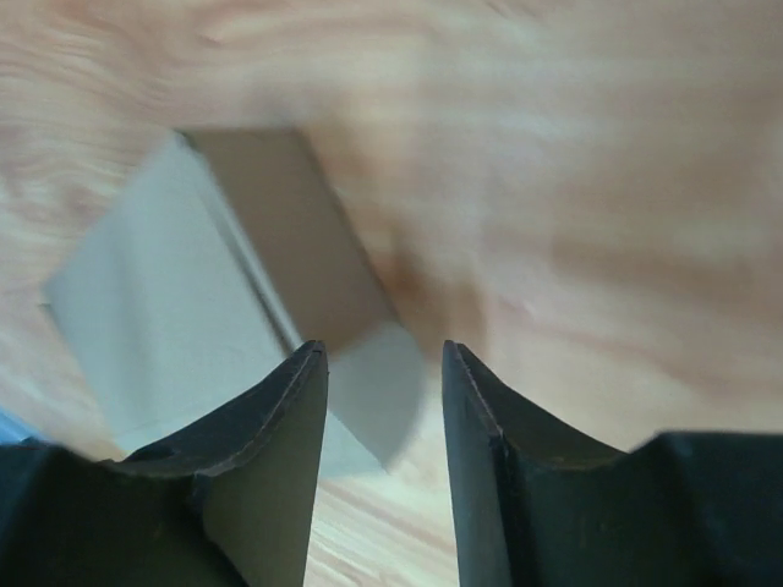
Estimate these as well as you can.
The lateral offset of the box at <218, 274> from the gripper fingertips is 0.051 meters to the left.
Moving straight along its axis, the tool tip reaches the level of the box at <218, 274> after 0.038 meters.
